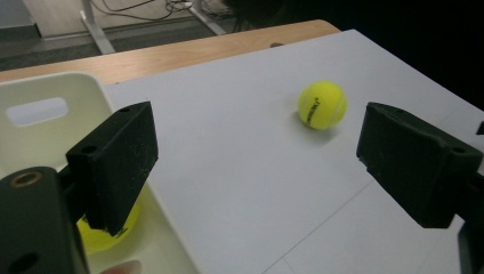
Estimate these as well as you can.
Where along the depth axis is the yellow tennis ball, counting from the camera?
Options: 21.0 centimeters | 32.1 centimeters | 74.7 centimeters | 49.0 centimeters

32.1 centimeters

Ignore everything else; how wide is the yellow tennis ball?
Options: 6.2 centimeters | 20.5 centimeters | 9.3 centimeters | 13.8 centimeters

6.2 centimeters

